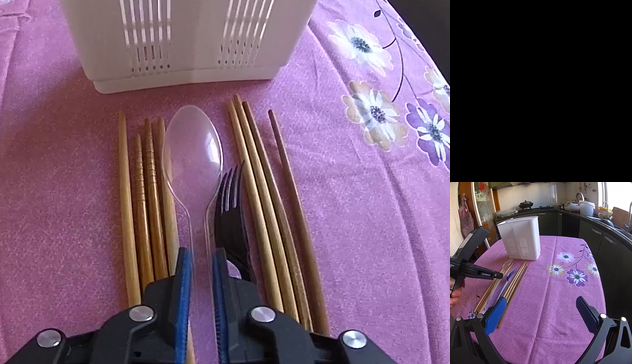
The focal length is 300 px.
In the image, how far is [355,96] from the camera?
0.215 meters

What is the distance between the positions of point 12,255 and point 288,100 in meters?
0.208

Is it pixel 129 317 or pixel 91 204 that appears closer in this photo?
pixel 129 317

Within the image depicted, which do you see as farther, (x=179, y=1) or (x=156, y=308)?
(x=179, y=1)

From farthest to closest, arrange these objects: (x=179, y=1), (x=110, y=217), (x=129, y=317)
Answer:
(x=110, y=217) → (x=179, y=1) → (x=129, y=317)

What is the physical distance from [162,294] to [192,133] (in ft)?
0.337

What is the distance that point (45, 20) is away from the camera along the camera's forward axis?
204 mm

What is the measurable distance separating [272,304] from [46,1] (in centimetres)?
32.8

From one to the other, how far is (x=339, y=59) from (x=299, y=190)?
13.4 cm

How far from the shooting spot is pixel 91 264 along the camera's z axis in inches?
5.63

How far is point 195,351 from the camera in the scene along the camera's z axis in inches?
5.34

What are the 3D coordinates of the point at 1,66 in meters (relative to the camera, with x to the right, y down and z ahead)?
(-0.184, -0.099, 0.180)

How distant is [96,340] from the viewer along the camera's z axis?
0.212 ft

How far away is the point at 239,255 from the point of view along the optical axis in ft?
0.504

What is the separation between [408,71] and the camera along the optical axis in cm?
24.7

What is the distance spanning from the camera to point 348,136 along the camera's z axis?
0.655ft

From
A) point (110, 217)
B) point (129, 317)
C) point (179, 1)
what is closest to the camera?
point (129, 317)

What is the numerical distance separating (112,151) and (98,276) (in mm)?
75

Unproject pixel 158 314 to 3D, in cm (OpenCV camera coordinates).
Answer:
(-2.0, 4.0, 8.1)

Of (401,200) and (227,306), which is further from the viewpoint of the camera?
(401,200)

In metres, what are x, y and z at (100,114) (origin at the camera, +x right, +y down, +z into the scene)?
(-0.080, -0.045, 0.176)

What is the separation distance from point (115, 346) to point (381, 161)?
206 mm

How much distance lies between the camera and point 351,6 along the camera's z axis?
0.896 feet
